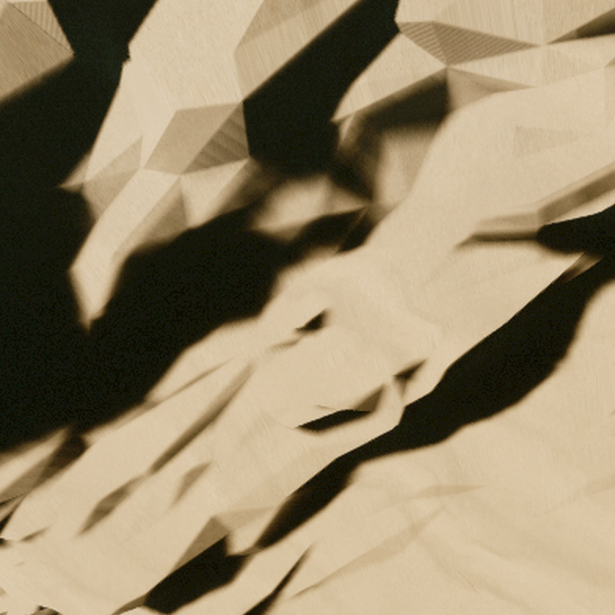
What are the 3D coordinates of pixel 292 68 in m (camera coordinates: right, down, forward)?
(-0.09, -2.20, 5.22)

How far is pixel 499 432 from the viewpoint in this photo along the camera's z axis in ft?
25.9

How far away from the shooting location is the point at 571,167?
5.36 metres

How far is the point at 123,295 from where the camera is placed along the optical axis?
21.0 feet

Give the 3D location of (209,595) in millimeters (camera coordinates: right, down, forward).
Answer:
(-1716, 5065, 8428)

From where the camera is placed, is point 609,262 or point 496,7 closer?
point 496,7

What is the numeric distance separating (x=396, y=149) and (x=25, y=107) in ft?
12.0

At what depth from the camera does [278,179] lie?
599cm

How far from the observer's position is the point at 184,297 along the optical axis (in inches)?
270

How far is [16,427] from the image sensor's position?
711 cm

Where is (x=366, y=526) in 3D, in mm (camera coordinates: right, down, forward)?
(1013, 3780, 8129)

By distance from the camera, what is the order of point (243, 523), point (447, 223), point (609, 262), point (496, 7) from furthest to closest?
point (243, 523) > point (609, 262) > point (447, 223) > point (496, 7)

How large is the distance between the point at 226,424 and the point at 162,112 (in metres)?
4.04

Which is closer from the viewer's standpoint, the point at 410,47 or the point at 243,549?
the point at 410,47

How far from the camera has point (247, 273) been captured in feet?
22.6

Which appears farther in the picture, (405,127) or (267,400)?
(267,400)

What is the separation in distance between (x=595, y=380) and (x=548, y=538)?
9.50 feet

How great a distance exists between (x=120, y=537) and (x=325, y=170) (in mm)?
6118

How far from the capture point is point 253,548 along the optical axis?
8.23 metres

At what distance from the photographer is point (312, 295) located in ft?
22.2

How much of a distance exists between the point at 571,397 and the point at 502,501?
217 centimetres

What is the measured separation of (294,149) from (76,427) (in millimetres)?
4803

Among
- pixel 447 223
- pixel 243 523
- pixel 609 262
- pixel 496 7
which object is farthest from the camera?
pixel 243 523
